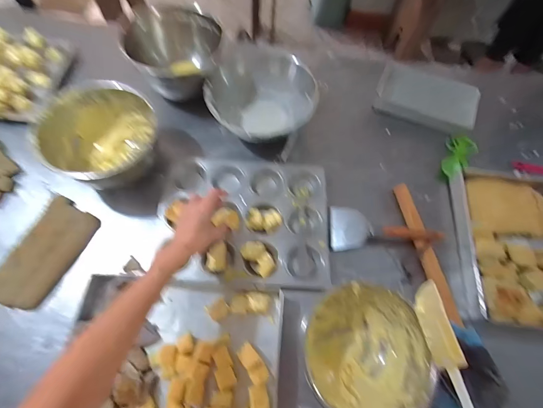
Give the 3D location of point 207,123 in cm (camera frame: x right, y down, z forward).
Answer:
(-15.7, -19.8, 68.1)

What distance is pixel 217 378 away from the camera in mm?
447

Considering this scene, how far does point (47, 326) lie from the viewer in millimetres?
485

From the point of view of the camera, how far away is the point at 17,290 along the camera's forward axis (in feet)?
1.580

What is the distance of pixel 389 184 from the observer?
2.024ft

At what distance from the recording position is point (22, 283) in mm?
486

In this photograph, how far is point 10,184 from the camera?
56.7 centimetres

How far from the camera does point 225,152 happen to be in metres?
0.659

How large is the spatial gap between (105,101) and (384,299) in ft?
2.171

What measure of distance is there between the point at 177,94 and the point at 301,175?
13.87 inches

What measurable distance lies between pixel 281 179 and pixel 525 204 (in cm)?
54.1

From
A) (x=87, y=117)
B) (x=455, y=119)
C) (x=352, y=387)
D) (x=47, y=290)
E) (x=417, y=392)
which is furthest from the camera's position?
(x=455, y=119)

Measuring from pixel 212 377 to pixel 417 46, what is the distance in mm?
1897

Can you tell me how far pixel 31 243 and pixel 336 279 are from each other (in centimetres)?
56.7

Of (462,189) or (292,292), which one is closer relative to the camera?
(292,292)

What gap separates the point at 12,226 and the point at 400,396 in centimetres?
75.0

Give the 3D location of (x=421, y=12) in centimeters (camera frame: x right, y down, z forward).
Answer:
(79.5, -101.1, 146.8)

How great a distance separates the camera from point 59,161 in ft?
1.806

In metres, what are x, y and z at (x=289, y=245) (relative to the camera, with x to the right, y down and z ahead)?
(0.034, 0.081, 0.539)

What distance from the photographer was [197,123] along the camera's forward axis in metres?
0.680

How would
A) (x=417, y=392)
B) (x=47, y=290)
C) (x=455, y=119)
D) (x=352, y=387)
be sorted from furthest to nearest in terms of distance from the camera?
(x=455, y=119), (x=47, y=290), (x=352, y=387), (x=417, y=392)

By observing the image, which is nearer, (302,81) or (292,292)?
(292,292)

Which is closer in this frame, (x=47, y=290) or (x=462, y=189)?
(x=47, y=290)
